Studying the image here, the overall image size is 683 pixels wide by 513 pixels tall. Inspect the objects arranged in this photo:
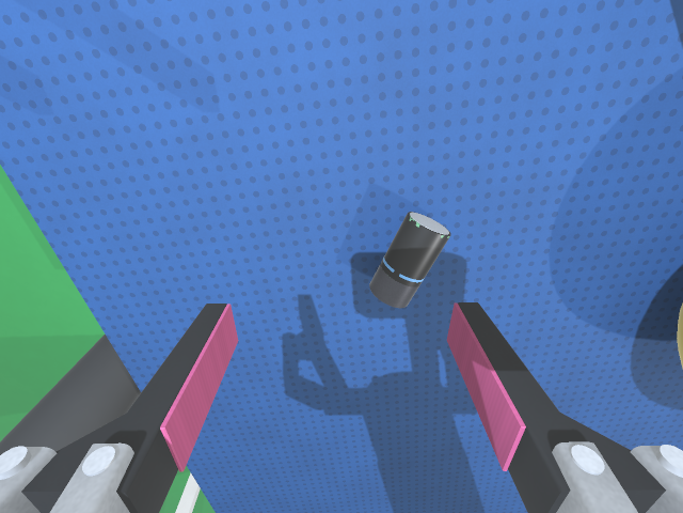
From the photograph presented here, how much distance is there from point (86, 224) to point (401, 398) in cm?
24.9

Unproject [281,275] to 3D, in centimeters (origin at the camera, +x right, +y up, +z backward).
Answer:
(-3.8, -1.2, -19.6)

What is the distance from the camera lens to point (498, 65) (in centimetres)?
14.4

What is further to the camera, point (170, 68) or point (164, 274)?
point (164, 274)

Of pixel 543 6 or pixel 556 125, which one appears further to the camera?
pixel 556 125

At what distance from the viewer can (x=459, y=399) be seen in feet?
0.831

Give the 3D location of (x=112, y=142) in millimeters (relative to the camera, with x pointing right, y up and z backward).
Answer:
(-118, 58, -158)

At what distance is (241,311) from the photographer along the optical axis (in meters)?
0.209

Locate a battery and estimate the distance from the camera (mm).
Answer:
(409, 260), 163 mm

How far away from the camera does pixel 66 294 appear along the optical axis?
131.9 cm

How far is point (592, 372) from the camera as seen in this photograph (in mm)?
241

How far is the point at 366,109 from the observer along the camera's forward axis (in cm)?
15.2

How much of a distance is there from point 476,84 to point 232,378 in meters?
0.249

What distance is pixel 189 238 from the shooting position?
7.22 inches

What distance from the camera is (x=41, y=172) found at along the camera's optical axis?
16.4 cm

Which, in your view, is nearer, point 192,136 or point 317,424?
point 192,136

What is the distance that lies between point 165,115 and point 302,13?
0.081 meters

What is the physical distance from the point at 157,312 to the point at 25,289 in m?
1.640
